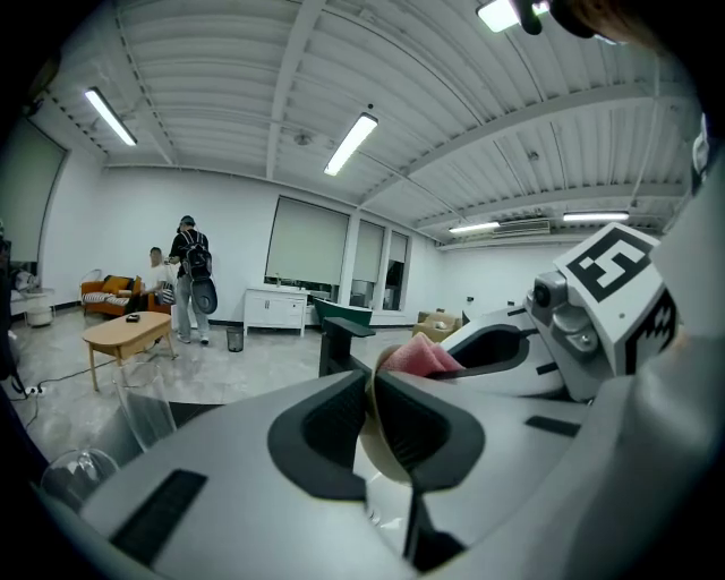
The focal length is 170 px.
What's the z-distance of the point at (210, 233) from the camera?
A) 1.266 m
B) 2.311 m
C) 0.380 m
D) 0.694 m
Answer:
B
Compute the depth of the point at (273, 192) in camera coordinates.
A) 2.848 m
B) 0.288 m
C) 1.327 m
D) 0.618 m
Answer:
A
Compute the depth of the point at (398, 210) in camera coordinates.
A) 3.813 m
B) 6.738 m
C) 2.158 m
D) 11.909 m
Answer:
A
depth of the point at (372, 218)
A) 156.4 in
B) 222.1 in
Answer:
A
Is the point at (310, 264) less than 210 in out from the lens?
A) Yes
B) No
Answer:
A
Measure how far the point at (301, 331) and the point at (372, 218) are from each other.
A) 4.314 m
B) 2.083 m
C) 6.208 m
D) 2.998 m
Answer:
D
